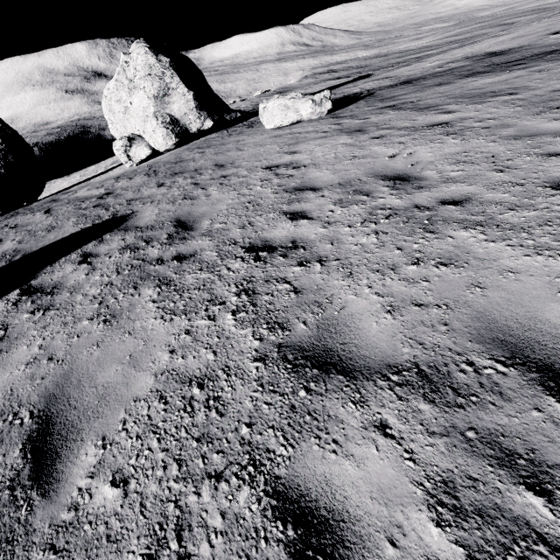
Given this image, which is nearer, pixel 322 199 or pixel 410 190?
pixel 410 190

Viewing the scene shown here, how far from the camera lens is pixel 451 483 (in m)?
1.60

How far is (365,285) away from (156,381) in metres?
2.32

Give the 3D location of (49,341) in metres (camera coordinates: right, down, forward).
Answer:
(-2.93, 0.78, 3.56)

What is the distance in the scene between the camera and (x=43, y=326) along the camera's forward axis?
386 centimetres

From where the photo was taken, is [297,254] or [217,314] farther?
[297,254]

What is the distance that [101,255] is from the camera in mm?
5398

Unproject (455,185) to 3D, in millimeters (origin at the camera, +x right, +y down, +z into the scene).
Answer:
(2673, -1446, 4266)

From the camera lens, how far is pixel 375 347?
7.87ft

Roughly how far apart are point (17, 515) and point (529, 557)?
10.4 ft

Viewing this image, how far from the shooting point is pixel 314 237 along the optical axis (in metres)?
4.05

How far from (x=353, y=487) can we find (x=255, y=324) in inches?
65.1

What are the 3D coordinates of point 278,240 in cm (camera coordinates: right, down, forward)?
(-2, -60, 425)

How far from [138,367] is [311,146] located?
24.3 feet

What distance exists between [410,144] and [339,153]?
1.59m

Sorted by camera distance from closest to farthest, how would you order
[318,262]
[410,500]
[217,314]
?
[410,500], [217,314], [318,262]

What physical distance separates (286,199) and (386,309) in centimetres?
344

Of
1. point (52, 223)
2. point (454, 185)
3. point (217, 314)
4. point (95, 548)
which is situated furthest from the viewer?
point (52, 223)

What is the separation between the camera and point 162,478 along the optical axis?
1983mm

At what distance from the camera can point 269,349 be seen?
266 centimetres

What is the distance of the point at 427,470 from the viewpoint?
65.7 inches

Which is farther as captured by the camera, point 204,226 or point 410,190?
point 204,226

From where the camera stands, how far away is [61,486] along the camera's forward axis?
6.91 ft
